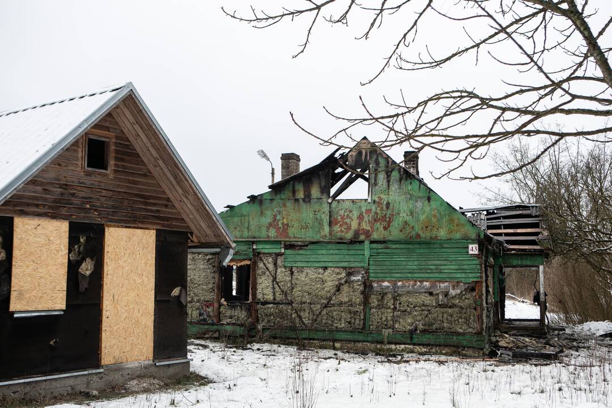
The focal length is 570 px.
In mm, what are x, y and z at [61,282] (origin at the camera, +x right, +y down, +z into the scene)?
(-4157, 1334, 9758)

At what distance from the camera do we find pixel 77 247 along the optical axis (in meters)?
10.1

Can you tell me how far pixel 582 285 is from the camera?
2464cm

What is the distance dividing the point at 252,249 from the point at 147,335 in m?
7.66

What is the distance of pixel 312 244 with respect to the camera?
1786 centimetres

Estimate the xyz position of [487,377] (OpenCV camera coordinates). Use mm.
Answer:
(3923, 3740, 12398)

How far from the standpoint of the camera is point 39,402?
8977 millimetres

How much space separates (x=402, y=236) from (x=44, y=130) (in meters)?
10.4

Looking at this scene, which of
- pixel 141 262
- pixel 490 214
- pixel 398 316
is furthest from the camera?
pixel 490 214

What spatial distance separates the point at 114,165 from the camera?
422 inches

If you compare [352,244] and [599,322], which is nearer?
[352,244]

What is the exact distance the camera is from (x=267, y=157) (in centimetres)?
2414

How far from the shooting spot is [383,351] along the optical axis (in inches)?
651

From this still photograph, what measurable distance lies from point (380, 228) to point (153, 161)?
811cm

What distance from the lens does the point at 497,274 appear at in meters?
21.0

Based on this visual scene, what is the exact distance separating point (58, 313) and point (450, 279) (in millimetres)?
10754

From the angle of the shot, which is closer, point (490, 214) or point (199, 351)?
point (199, 351)

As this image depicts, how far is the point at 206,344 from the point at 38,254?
8.46 metres

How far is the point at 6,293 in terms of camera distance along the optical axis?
9.01m

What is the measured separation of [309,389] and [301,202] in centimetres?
782

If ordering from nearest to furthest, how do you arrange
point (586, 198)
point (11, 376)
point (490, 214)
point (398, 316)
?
point (11, 376), point (398, 316), point (490, 214), point (586, 198)

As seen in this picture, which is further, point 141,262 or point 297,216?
point 297,216

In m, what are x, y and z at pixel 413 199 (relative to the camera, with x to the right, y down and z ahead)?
(3.20, -0.14, 17.03)
